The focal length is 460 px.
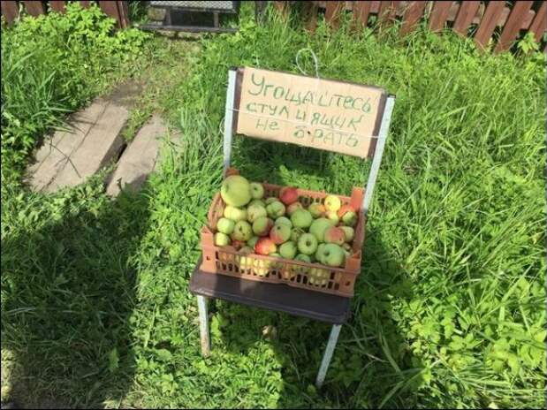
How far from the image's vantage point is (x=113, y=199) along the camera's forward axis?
126 inches

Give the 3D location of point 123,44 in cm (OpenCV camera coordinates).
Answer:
(-143, -153, 440)

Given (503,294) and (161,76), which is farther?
(161,76)

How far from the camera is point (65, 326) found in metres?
2.58

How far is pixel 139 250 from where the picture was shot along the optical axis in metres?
2.90

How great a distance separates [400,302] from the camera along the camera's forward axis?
2.66m

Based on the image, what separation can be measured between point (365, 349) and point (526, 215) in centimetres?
125

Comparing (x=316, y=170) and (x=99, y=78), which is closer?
(x=316, y=170)

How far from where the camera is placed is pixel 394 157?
3323mm

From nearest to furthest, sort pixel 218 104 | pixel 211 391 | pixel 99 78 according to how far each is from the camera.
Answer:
pixel 211 391
pixel 218 104
pixel 99 78

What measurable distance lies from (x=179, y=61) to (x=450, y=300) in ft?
10.7

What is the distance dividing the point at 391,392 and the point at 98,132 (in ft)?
9.35

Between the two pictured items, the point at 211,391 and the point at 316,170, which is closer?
the point at 211,391

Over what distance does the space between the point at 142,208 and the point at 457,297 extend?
202 centimetres

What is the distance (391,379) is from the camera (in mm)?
2412

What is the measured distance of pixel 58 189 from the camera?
323cm

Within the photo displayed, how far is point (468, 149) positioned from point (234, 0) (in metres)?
2.67

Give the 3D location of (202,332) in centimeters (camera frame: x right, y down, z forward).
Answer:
(-36, 66, 238)

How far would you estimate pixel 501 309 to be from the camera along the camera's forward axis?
96.3 inches

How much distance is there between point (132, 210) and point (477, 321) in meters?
2.20

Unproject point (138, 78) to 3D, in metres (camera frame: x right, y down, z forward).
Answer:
(-1.24, -1.16, 4.24)

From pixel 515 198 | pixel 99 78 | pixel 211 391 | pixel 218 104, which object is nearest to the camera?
pixel 211 391

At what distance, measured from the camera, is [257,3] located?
4.42 metres
